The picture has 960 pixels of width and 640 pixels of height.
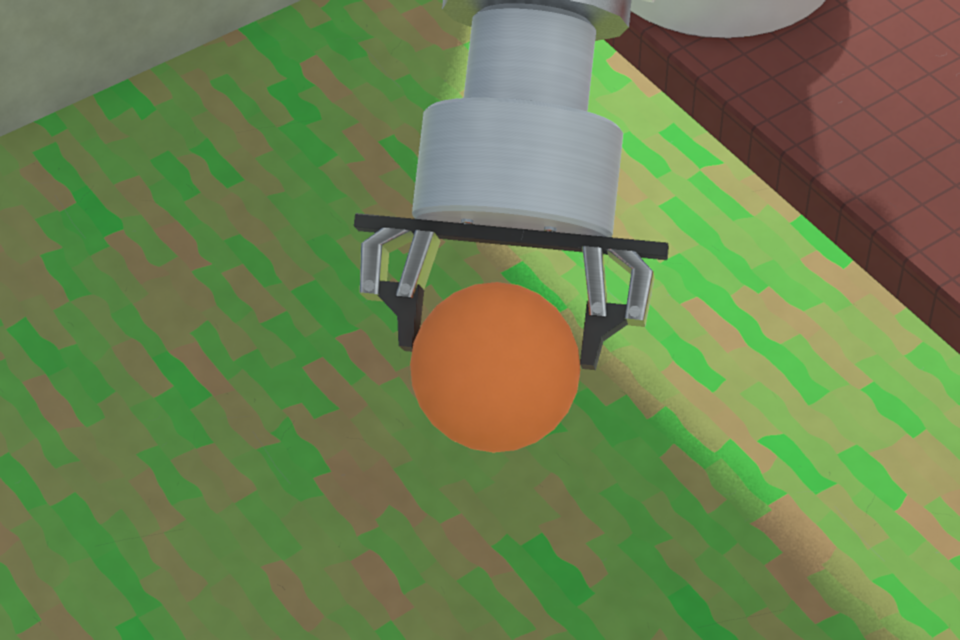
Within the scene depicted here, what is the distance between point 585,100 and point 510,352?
115mm

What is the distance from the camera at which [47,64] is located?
247.1 centimetres

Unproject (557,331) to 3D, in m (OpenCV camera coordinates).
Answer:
(0.031, 0.005, 0.921)

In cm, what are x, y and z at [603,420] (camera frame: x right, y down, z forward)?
(11.9, 9.7, 223.1)

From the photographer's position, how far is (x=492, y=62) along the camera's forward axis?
93.8 cm

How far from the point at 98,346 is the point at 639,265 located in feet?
4.704

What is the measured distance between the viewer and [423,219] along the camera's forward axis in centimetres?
95.0

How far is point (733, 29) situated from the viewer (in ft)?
3.946

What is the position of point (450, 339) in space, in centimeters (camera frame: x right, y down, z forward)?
(-1.2, 0.8, 91.4)

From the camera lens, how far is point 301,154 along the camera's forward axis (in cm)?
247.6

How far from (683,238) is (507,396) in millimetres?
1501

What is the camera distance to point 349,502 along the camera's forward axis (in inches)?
85.25

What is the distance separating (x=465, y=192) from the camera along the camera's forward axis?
916 mm

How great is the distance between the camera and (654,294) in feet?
7.677

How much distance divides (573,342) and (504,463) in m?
1.272

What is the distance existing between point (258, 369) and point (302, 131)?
13.36 inches

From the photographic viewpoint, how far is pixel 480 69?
0.942 metres

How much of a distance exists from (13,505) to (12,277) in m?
0.294
